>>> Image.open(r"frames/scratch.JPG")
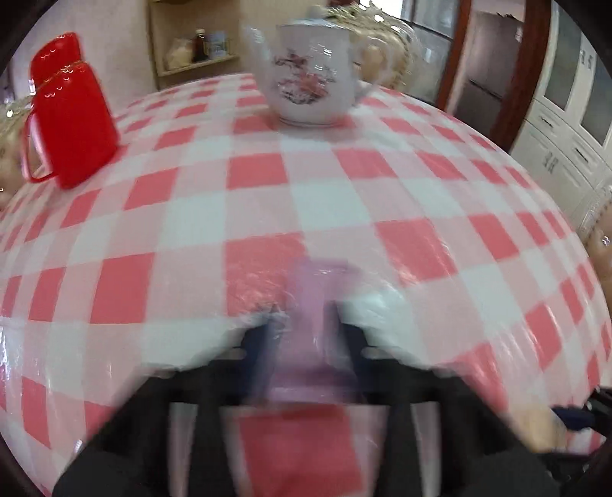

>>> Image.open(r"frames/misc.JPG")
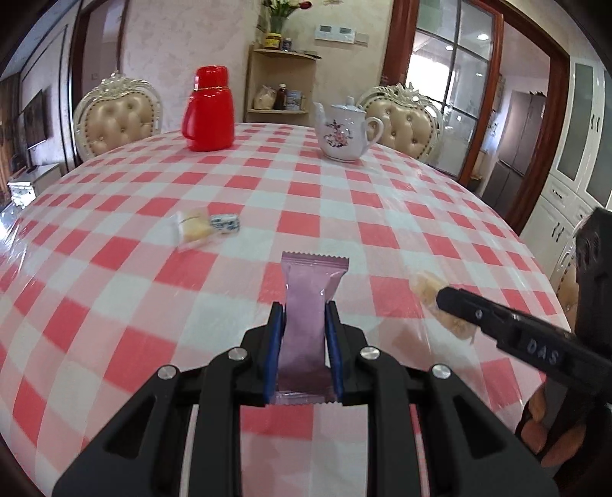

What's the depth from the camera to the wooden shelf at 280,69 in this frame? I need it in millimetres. 1083
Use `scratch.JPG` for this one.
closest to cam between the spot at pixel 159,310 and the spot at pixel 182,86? spot at pixel 159,310
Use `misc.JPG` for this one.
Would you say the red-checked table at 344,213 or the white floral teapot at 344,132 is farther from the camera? white floral teapot
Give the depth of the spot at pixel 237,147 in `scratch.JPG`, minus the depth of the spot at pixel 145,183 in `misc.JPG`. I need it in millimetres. -132
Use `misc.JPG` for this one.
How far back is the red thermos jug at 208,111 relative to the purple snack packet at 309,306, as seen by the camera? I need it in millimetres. 358
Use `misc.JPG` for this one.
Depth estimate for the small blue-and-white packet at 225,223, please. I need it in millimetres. 271
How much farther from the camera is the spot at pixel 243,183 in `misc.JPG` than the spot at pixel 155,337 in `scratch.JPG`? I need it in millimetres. 284
